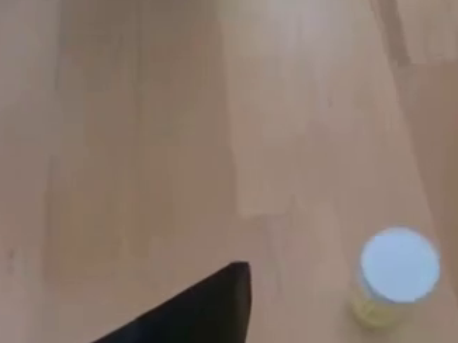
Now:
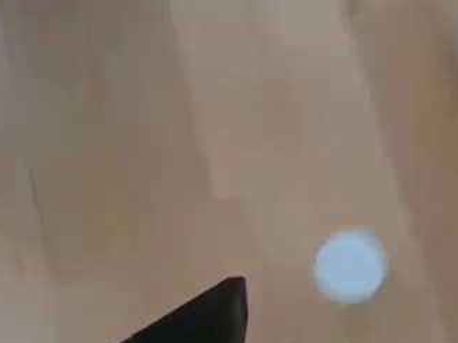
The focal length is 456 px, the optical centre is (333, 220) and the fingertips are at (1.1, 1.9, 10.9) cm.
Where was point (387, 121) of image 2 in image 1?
[424, 161]
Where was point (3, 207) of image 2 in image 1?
[11, 199]
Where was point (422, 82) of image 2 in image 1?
out of view
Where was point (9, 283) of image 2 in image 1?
out of view
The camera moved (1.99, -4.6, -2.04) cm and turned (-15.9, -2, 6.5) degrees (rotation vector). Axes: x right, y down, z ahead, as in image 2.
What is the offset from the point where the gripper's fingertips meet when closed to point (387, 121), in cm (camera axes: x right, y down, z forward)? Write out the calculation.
In image 1: (424, 161)
Lens distortion: small
Without the rotation = (424, 161) rotated by (15.9, 2, -6.5) degrees = (433, 11)
Shift in y = 11 − 121 = -110 px
Pixels from centre = 11 − 220 = -209 px
Depth = (focal length × move down − pixels from centre × move ahead) ÷ shift = (456 × (-4.6) − (-209) × (-2.04)) ÷ (-110) = (-2097.6 − 426.36) ÷ (-110) = -2523.96 ÷ (-110) = 22.9 cm
Right of the camera = (x − centre x) × depth ÷ focal length = (387 − 333) × 22.9 ÷ 456 = 2.7 cm
Down from the camera = (y − centre y) × depth ÷ focal length = (121 − 220) × 22.9 ÷ 456 = -5.0 cm
From the fingertips = (right, down, depth) − fingertips = (2.7, -5.0, 22.9) − (1.1, 1.9, 10.9) = (1.6, -6.9, 12.0) cm
Between the fingers? no
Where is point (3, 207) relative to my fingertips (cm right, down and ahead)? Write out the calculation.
In image 1: (11, 199)
Lens distortion: small
Without the rotation = (11, 199) rotated by (15.9, 2, -6.5) degrees = (14, 107)
Shift in y = 107 − 207 = -100 px
Pixels from centre = 107 − 220 = -113 px
Depth = (focal length × move down − pixels from centre × move ahead) ÷ shift = (456 × (-4.6) − (-113) × (-2.04)) ÷ (-100) = (-2097.6 − 230.52) ÷ (-100) = -2328.12 ÷ (-100) = 23.3 cm
Right of the camera ≈ -17.1 cm
Down from the camera ≈ -0.7 cm
From the fingertips = (right, down, depth) − fingertips = (-17.1, -0.7, 23.3) − (1.1, 1.9, 10.9) = (-18.2, -2.6, 12.4) cm
Between the fingers? no
